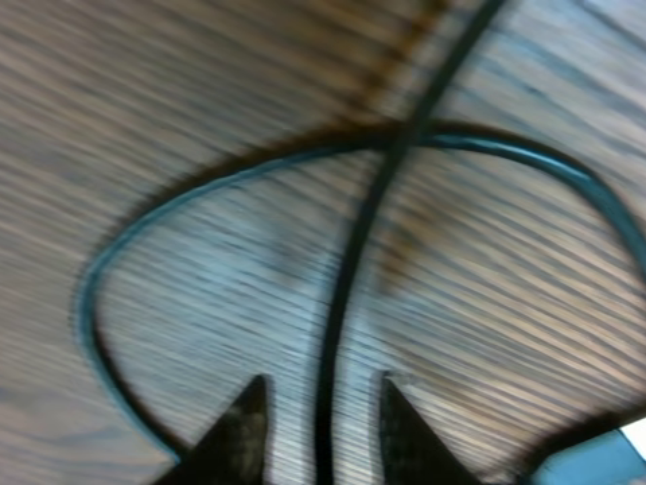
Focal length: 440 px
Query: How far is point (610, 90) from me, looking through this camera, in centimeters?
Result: Approx. 8.1 cm.
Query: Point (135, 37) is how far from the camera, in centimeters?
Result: Approx. 8.5 cm.
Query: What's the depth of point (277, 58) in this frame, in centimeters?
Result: Approx. 8.4 cm.
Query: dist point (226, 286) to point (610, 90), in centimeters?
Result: Approx. 9.3 cm.
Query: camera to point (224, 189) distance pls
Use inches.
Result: Approx. 3.9 in.
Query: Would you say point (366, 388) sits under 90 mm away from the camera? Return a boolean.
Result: False
